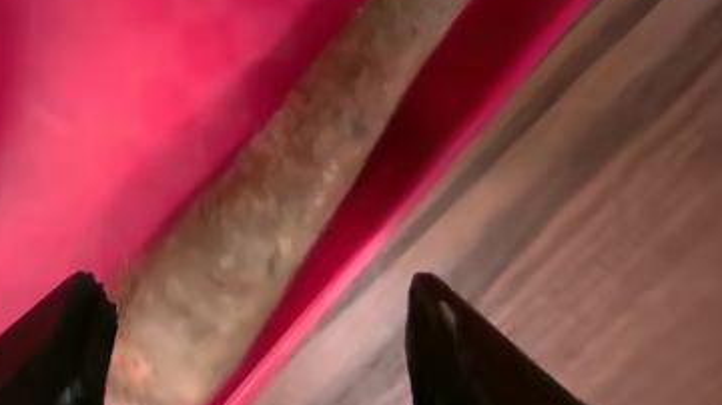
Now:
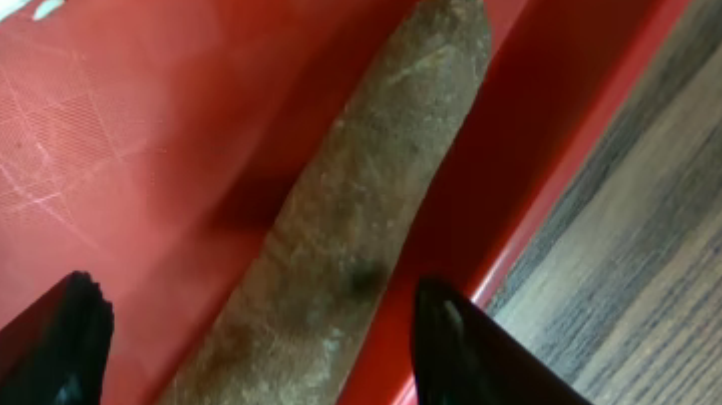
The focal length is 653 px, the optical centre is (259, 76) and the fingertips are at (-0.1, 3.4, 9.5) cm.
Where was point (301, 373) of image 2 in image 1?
[303, 192]
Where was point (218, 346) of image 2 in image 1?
[239, 168]
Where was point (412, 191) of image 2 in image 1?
[408, 64]
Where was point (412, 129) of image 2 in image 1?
[416, 16]
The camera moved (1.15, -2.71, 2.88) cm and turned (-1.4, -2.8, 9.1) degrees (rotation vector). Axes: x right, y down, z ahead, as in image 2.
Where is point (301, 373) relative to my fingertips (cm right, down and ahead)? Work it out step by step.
Match in image 1: (303, 192)
Lens distortion: small
With the camera's turn undone = (303, 192) rotated by (1.4, 2.8, -9.1) degrees = (351, 165)
Parallax in y = 165 - 373 = -208 px
Pixels from centre = 165 - 76 = 89 px
Depth = (focal length * move down - pixels from centre * move ahead) / parallax = (653 * (-2.71) - 89 * 2.88) / (-208) = (-1769.63 - 256.32) / (-208) = -2025.95 / (-208) = 9.7 cm
Right of the camera = (x - centre x) * depth / focal length = (301 - 259) * 9.7 / 653 = 0.6 cm
Down from the camera = (y - centre y) * depth / focal length = (373 - 76) * 9.7 / 653 = 4.4 cm
From the fingertips = (right, down, depth) - fingertips = (0.6, 4.4, 9.7) - (-0.1, 3.4, 9.5) = (0.7, 1.0, 0.2) cm
Between the fingers? maybe
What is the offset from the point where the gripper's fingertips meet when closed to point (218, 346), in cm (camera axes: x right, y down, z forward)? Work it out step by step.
Match in image 1: (239, 168)
Lens distortion: small
With the camera's turn undone = (239, 168) rotated by (1.4, 2.8, -9.1) degrees = (284, 151)
Parallax in y = 151 - 346 = -195 px
Pixels from centre = 151 - 76 = 75 px
Depth = (focal length * move down - pixels from centre * move ahead) / parallax = (653 * (-2.71) - 75 * 2.88) / (-195) = (-1769.63 - 216) / (-195) = -1985.63 / (-195) = 10.2 cm
Right of the camera = (x - centre x) * depth / focal length = (218 - 259) * 10.2 / 653 = -0.6 cm
Down from the camera = (y - centre y) * depth / focal length = (346 - 76) * 10.2 / 653 = 4.2 cm
From the fingertips = (right, down, depth) - fingertips = (-0.6, 4.2, 10.2) - (-0.1, 3.4, 9.5) = (-0.5, 0.8, 0.7) cm
Between the fingers? maybe
